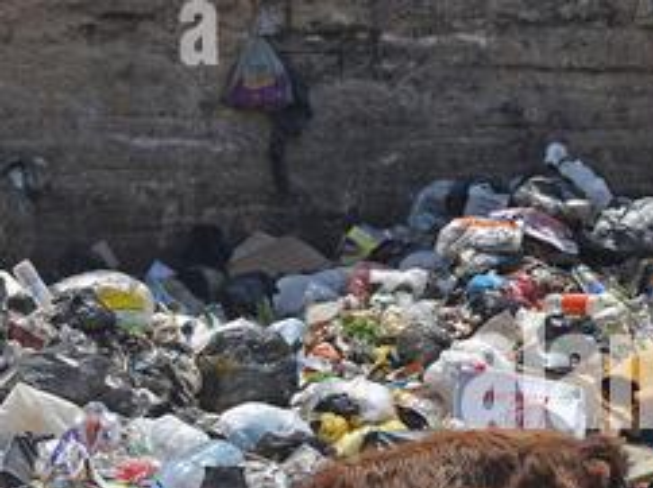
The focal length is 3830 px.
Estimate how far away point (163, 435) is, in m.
16.626
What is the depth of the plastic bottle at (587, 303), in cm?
2001.9
